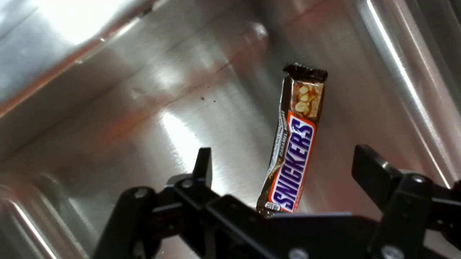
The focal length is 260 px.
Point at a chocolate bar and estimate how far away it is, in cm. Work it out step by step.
Location: (293, 147)
Endpoints: (274, 138), (313, 145)
Size in the image = √((313 - 274)² + (145 - 138)²) = 40 px
Real size ≈ 3.3 cm
Depth = focal length · real size / size in the image = 260 · 3.3 / 40 = 21.4 cm
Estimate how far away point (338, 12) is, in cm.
19.0
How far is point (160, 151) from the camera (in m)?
0.243
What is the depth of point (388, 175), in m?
0.122
